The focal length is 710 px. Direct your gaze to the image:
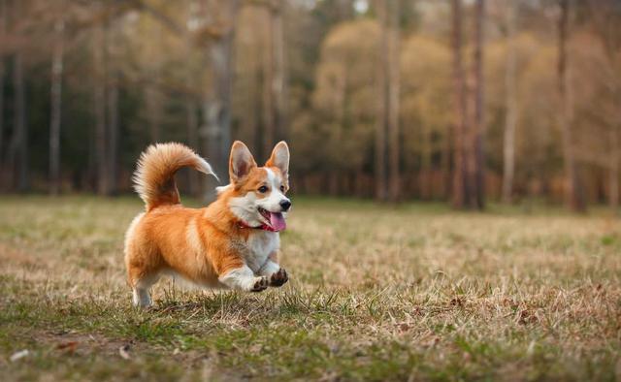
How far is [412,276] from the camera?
6.25 metres

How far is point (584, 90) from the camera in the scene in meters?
23.8

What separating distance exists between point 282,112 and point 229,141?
11.1 m

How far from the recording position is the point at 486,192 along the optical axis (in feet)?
132

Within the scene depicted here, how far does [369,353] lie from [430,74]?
104 feet

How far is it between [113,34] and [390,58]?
43.5 ft

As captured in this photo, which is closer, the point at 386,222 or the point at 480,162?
the point at 386,222

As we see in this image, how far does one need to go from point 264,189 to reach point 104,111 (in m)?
29.3

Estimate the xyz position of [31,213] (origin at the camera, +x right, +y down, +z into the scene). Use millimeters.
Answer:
(-6190, 506, 15758)

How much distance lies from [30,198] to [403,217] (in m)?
16.5

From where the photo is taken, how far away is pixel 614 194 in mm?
28875

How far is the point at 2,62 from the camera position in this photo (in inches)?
1267

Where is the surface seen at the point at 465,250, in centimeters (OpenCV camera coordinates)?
(192, 74, 880)

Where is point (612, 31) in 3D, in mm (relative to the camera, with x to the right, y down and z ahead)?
(9537, -5036, 22406)

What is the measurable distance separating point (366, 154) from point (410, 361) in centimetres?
3554

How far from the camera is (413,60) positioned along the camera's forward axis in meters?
33.9

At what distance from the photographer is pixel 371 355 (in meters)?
3.28

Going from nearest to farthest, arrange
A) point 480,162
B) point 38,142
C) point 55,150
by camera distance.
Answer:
point 480,162, point 55,150, point 38,142

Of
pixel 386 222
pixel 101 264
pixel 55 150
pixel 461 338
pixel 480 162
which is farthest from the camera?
pixel 55 150

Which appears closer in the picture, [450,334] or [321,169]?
[450,334]

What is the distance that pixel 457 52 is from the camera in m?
22.5

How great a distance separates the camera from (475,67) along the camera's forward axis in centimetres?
2153

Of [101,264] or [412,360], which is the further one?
[101,264]
